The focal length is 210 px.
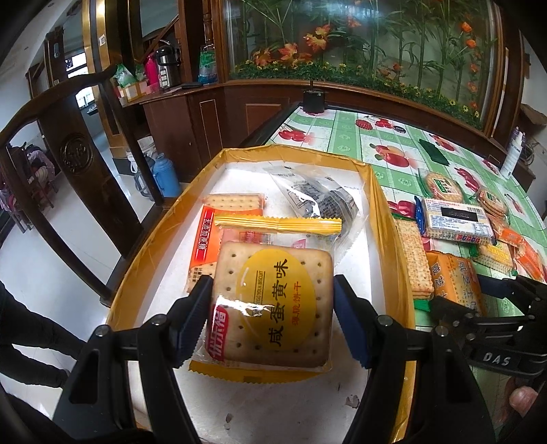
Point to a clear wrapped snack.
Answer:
[315,198]

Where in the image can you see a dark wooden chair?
(79, 153)

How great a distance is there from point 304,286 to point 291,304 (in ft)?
0.04

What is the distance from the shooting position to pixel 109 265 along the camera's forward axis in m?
1.02

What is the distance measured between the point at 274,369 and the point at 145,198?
5.489 feet

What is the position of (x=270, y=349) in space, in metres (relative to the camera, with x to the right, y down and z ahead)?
(0.000, 0.062, 0.092)

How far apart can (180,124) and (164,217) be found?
1279 mm

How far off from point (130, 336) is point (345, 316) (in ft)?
0.32

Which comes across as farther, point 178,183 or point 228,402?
point 178,183

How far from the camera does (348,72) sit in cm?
89.8

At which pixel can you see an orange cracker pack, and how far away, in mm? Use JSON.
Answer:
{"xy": [209, 239], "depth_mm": 166}

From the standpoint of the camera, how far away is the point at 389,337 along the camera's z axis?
6.2cm

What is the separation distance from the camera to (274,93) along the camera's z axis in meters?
1.04

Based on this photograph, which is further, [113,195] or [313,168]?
[113,195]

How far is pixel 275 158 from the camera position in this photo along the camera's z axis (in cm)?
24.0

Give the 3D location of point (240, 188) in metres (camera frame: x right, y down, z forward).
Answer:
(-0.035, -0.043, 0.240)

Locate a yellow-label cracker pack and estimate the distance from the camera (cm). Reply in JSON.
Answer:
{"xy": [274, 301], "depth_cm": 10.3}

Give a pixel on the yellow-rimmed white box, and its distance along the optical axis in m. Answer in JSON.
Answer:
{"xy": [393, 239], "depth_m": 0.145}

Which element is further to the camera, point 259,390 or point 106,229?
point 106,229

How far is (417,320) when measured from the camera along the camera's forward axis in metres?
0.14

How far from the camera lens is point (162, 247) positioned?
15.6 centimetres

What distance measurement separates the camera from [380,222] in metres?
0.17
